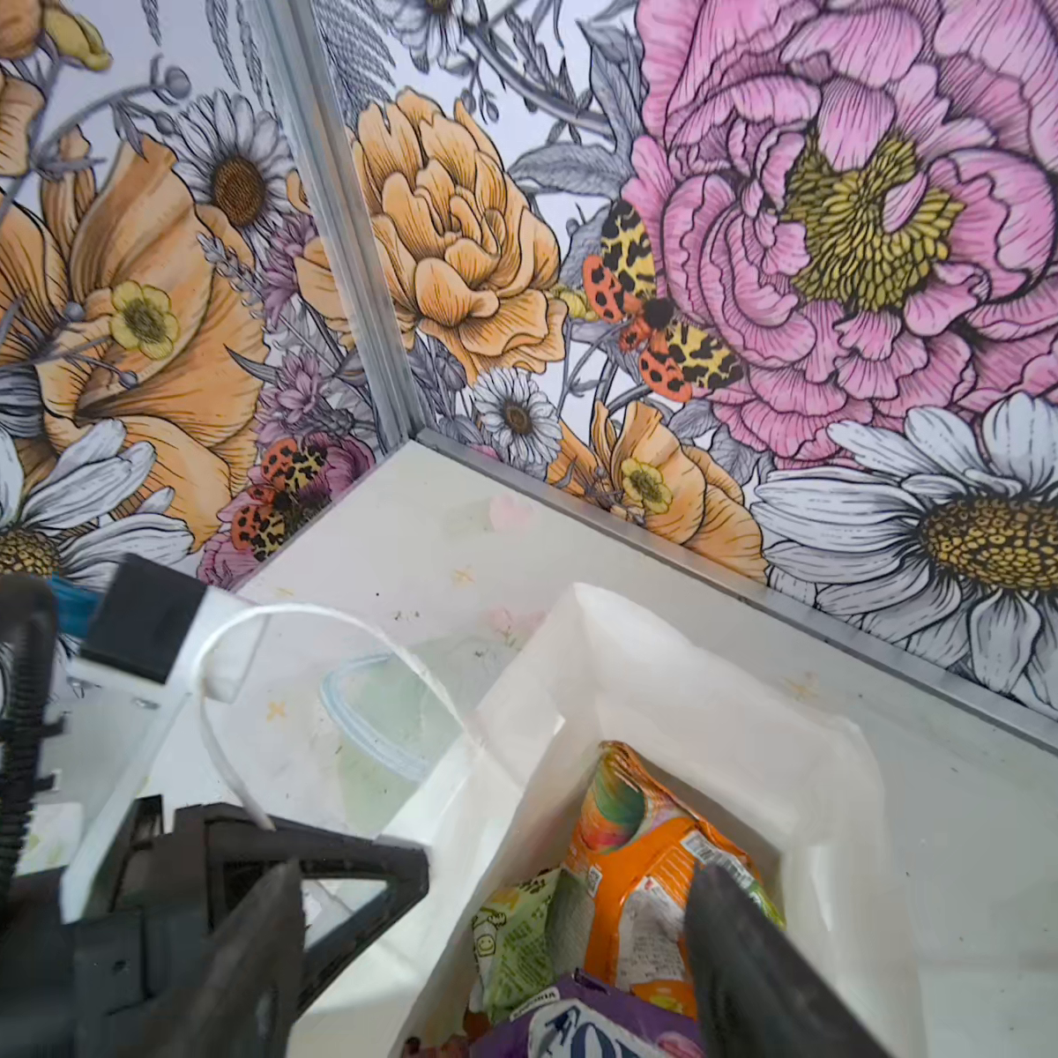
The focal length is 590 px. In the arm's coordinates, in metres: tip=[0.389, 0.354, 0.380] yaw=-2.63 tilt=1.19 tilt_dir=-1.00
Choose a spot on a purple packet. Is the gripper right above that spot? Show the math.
Purple packet: pixel (579, 1021)
Going straight down, the gripper lands at: (558, 1029)
Offset right in the image ≈ 0.009 m
Offset up in the image ≈ 0.002 m
Image right, in the arm's axes = (cos(yaw), sin(yaw)) = (cos(-2.63), sin(-2.63)) = (-0.872, -0.490)
Image up, in the arm's axes = (-sin(yaw), cos(yaw)) = (0.490, -0.872)
Move = offset right × image right + offset up × image up = 0.009 × (-0.872, -0.490) + 0.002 × (0.490, -0.872) = (-0.007, -0.006) m
Target = tip + move = (0.389, 0.354) + (-0.007, -0.006) = (0.382, 0.348) m
Length of the move = √((-0.007)² + (-0.006)²) = 0.009 m
Lined up (within 0.02 m)? 0.009 < 0.02, so yes
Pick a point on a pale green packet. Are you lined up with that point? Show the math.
Pale green packet: pixel (516, 935)
Going straight down, the gripper lands at: (558, 1029)
Offset right in the image ≈ -0.021 m
Offset up in the image ≈ 0.040 m
Image right, in the arm's axes = (cos(yaw), sin(yaw)) = (cos(-2.63), sin(-2.63)) = (-0.872, -0.490)
Image up, in the arm's axes = (-sin(yaw), cos(yaw)) = (0.490, -0.872)
Move = offset right × image right + offset up × image up = -0.021 × (-0.872, -0.490) + 0.040 × (0.490, -0.872) = (0.038, -0.025) m
Target = tip + move = (0.389, 0.354) + (0.038, -0.025) = (0.427, 0.329) m
Length of the move = √(0.038² + (-0.025)²) = 0.045 m
Lined up (within 0.02 m)? 0.045 ≥ 0.02, so no
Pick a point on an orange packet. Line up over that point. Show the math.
Orange packet: pixel (635, 852)
Going straight down, the gripper lands at: (558, 1029)
Offset right in the image ≈ 0.044 m
Offset up in the image ≈ 0.070 m
Image right, in the arm's axes = (cos(yaw), sin(yaw)) = (cos(-2.63), sin(-2.63)) = (-0.872, -0.490)
Image up, in the arm's axes = (-sin(yaw), cos(yaw)) = (0.490, -0.872)
Move = offset right × image right + offset up × image up = 0.044 × (-0.872, -0.490) + 0.070 × (0.490, -0.872) = (-0.004, -0.083) m
Target = tip + move = (0.389, 0.354) + (-0.004, -0.083) = (0.385, 0.271) m
Length of the move = √((-0.004)² + (-0.083)²) = 0.083 m
Already lined up (within 0.02 m)? 0.083 ≥ 0.02, so no
